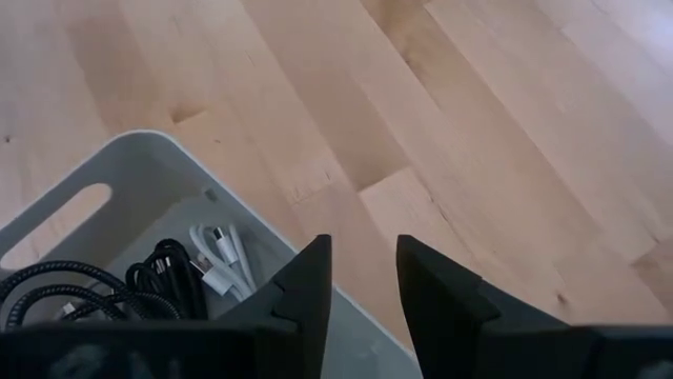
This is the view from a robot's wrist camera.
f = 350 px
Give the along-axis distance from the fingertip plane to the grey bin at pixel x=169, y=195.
About 11.8 cm.
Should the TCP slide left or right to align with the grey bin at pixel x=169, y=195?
Left.
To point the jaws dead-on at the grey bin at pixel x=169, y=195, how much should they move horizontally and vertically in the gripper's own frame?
12.2 cm to the left and 2.9 cm down.
